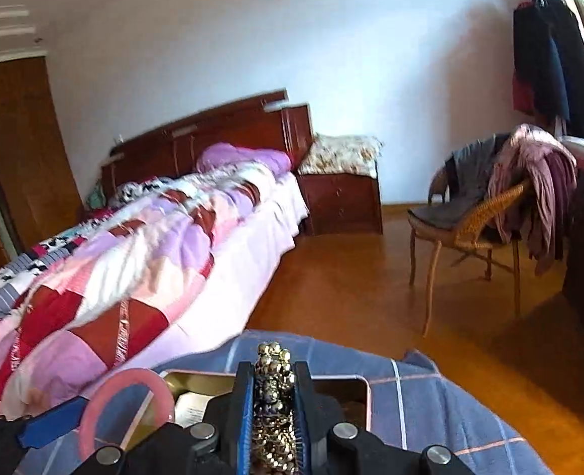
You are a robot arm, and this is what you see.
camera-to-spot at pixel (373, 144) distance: 2.01m
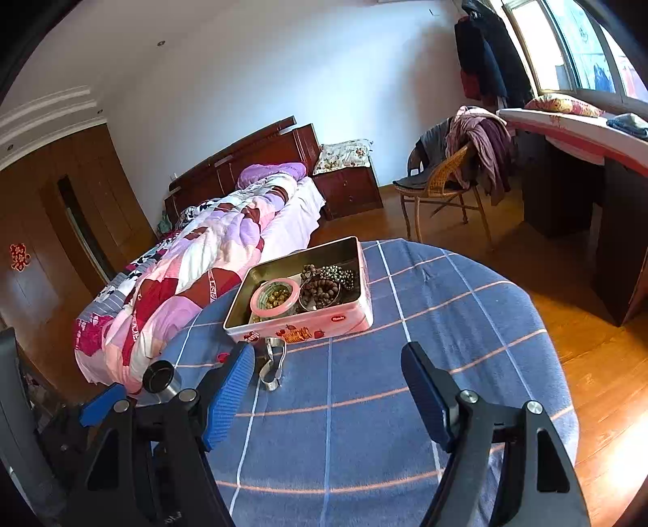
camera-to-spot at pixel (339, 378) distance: 0.25m
